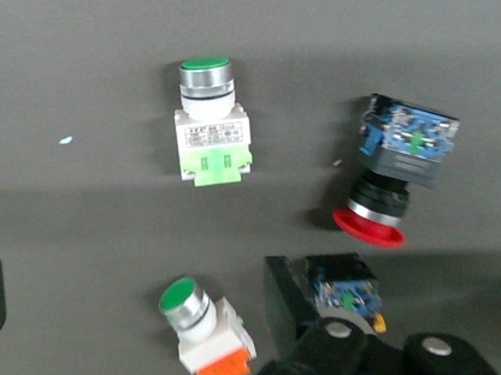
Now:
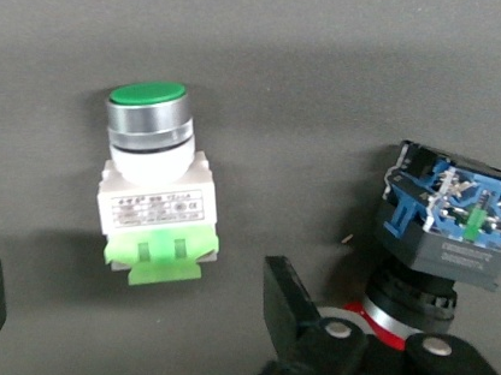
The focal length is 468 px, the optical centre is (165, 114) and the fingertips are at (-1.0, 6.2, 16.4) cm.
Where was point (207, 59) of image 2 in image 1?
[241, 42]
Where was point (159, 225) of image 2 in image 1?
[214, 146]
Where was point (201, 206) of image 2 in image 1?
[241, 132]
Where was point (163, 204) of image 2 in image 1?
[217, 132]
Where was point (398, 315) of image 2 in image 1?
[370, 206]
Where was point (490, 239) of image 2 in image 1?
[427, 153]
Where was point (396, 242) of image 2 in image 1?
[368, 158]
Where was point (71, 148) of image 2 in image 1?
[151, 102]
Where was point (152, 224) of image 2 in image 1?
[210, 145]
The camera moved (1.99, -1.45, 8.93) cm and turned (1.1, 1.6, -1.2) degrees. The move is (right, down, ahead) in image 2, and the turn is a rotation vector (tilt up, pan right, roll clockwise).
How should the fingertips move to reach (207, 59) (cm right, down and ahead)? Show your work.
Same point in image 1: (241, 42)
Lens distortion: small
With the camera's turn undone = (241, 42) rotated by (-1.1, -1.6, 1.2) degrees = (229, 53)
Parallax in x = 229 - 207 = 22 px
Pixels from centre = 229 - 165 = 64 px
Depth = (focal length * move right - pixels from centre * move ahead) / parallax = (468 * 1.99 - 64 * 8.93) / 22 = (931.32 - 571.52) / 22 = 359.8 / 22 = 16.4 cm
Right of the camera = (x - centre x) * depth / focal length = (207 - 165) * 16.4 / 468 = 1.5 cm
Down from the camera = (y - centre y) * depth / focal length = (59 - 114) * 16.4 / 468 = -1.9 cm
From the fingertips = (right, down, depth) - fingertips = (1.5, -1.9, 16.4) - (-1.0, 6.2, 16.4) = (2.5, -8.1, 0.0) cm
Between the fingers? no
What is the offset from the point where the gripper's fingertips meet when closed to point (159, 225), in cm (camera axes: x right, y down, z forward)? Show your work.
Same point in image 1: (214, 146)
Lens distortion: small
With the camera's turn undone = (214, 146) rotated by (-1.1, -1.6, 1.2) degrees = (200, 156)
Parallax in y = 156 - 225 = -69 px
Pixels from centre = 156 - 114 = 42 px
Depth = (focal length * move down - pixels from centre * move ahead) / parallax = (468 * (-1.45) - 42 * 8.93) / (-69) = (-678.6 - 375.06) / (-69) = -1053.66 / (-69) = 15.3 cm
Right of the camera = (x - centre x) * depth / focal length = (159 - 165) * 15.3 / 468 = -0.2 cm
Down from the camera = (y - centre y) * depth / focal length = (225 - 114) * 15.3 / 468 = 3.6 cm
From the fingertips = (right, down, depth) - fingertips = (-0.2, 3.6, 15.3) - (-1.0, 6.2, 16.4) = (0.8, -2.6, -1.1) cm
Between the fingers? no
